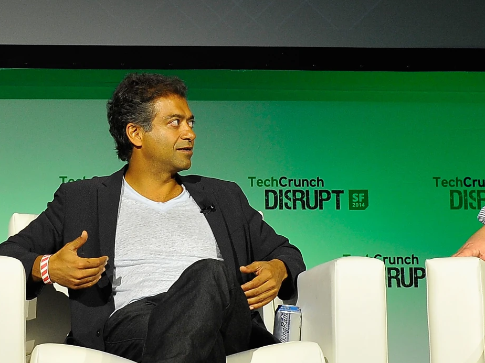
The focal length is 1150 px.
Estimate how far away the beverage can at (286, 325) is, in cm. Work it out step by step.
Opposite edges: (285, 304), (285, 342)
Physical size ~ 9.3 cm
Apparent size = 342 - 304 = 38 px
Depth = focal length * physical size / apparent size = 1150 * 9.3 / 38 = 281.4 cm
